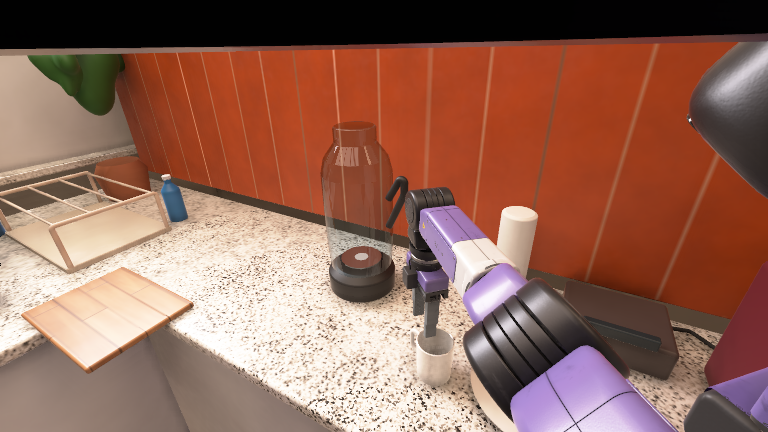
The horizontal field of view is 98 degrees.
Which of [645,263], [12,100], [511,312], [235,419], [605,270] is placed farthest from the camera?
[12,100]

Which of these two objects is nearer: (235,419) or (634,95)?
(634,95)

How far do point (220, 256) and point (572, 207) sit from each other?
112.5cm

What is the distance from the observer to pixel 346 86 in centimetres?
106.0

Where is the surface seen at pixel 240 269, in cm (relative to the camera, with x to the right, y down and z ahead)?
(-47.7, 17.8, 112.5)

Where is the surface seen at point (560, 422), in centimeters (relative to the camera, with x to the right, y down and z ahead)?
(10.5, 12.3, 20.2)

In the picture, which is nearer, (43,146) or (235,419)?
(235,419)

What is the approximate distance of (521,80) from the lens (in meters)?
0.815

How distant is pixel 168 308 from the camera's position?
93.2 centimetres

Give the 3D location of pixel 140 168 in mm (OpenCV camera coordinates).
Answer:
(-1202, -234, 1672)

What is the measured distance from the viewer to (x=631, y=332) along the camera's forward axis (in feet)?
2.323

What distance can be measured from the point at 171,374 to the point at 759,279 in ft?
5.177

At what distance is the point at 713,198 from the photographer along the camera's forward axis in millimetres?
724

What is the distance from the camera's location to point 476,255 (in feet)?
1.403

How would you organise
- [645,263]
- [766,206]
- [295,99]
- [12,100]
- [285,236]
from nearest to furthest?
[766,206]
[645,263]
[295,99]
[285,236]
[12,100]

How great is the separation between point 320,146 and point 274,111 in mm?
229

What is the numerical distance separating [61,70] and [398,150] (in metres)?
1.345

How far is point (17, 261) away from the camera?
3.918ft

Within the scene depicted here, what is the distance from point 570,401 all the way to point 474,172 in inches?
31.73

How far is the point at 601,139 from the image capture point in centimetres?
78.2

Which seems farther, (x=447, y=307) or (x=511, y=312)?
(x=447, y=307)

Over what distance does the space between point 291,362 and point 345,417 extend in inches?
7.55

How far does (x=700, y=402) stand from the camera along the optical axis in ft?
0.360
